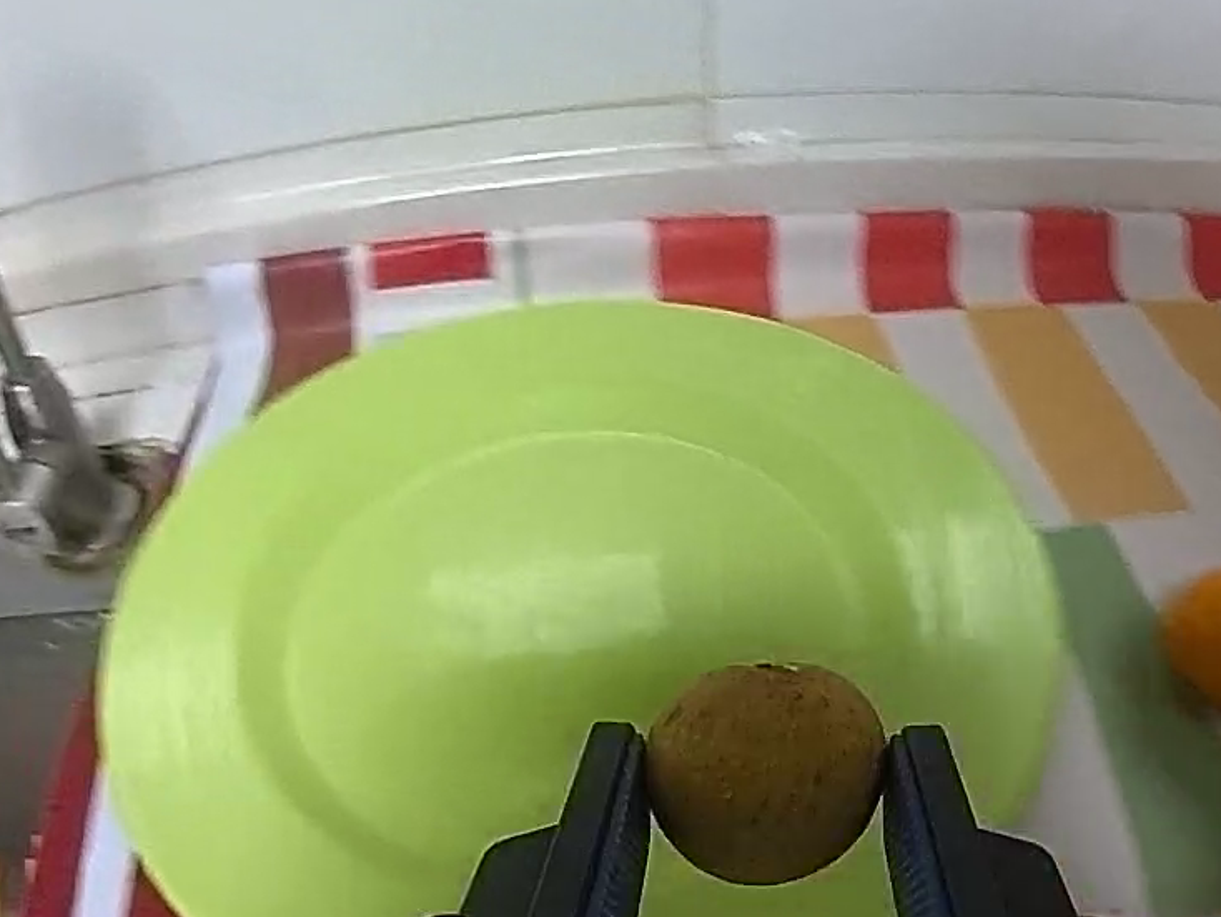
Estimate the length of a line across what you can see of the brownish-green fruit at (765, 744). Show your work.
Real size ≈ 2.7 cm
Endpoints: (765, 663), (765, 886)
Apparent size = 886 − 663 = 223 px
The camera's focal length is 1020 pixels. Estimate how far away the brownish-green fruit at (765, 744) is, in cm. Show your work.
Distance from the camera = focal length × real size ÷ apparent size = 1020 × 2.7 ÷ 223 = 12.3 cm
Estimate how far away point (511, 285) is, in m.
0.33
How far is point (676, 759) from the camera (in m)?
0.12
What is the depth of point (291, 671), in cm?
21.7
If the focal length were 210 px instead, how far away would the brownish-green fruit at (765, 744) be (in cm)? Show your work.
Distance from the camera = focal length × real size ÷ apparent size = 210 × 2.7 ÷ 223 = 2.5 cm
